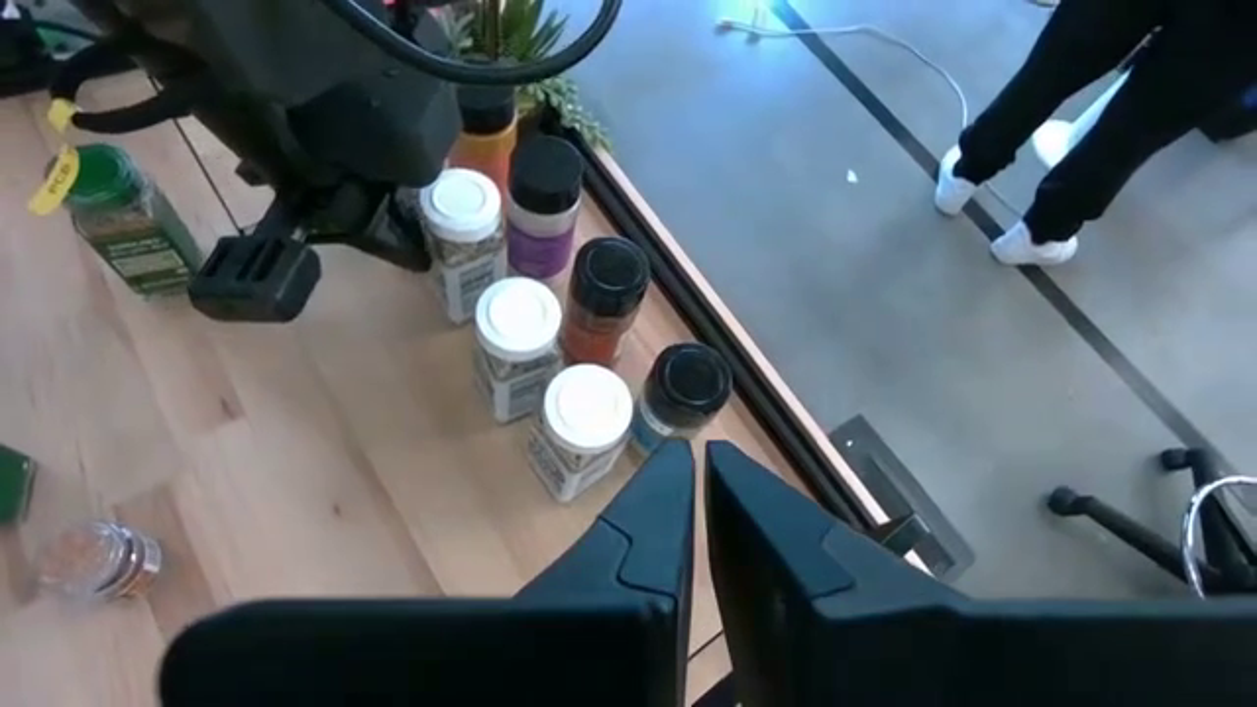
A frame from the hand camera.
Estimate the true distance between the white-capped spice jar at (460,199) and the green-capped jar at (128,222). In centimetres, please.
Approximately 21.6 cm
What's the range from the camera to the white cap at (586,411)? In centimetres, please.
Approximately 31.9 cm
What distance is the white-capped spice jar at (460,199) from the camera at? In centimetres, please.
Approximately 36.0 cm
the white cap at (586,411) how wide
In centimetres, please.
Approximately 4.6 cm
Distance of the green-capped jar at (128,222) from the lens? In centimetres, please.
Approximately 38.8 cm
